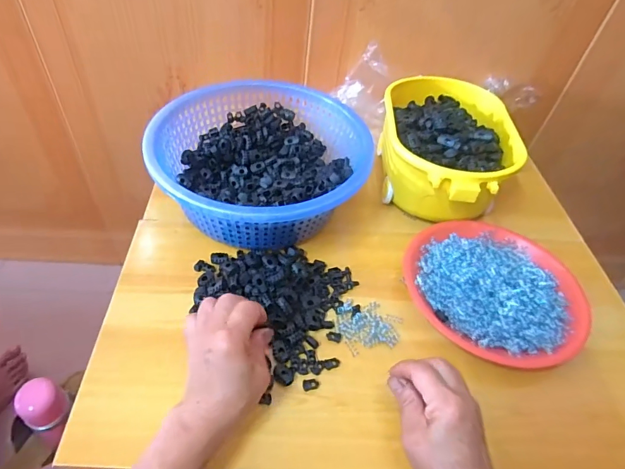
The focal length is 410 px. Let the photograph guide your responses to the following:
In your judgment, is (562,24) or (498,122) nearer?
(498,122)

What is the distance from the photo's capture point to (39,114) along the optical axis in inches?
28.49

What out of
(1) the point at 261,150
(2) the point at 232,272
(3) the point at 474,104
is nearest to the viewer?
(2) the point at 232,272

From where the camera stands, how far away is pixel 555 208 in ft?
2.055

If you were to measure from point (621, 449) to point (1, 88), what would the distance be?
1.003 m

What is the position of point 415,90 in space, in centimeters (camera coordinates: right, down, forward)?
(15.9, -22.6, 66.2)

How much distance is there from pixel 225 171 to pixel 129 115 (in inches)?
12.31

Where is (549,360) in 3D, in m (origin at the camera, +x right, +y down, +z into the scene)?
(0.235, 0.126, 0.434)

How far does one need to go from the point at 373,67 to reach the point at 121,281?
52.0cm

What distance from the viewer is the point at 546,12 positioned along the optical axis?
672 millimetres

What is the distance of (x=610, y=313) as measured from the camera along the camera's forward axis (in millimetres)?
507

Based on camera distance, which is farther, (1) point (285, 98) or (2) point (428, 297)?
(1) point (285, 98)

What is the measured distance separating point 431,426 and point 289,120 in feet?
1.471

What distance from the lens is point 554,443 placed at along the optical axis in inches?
16.14

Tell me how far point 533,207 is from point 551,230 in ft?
0.154

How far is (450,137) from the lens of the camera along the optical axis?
1.806 feet

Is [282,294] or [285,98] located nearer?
[282,294]

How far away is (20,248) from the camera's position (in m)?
1.024

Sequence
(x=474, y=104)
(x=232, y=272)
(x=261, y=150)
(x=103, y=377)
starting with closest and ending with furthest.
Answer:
1. (x=103, y=377)
2. (x=232, y=272)
3. (x=261, y=150)
4. (x=474, y=104)

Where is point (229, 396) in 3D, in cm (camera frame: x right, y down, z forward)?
(-6.6, 12.8, 31.7)

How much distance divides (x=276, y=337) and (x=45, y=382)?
0.420 metres

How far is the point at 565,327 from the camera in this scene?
1.506 feet

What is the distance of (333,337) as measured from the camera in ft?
1.450
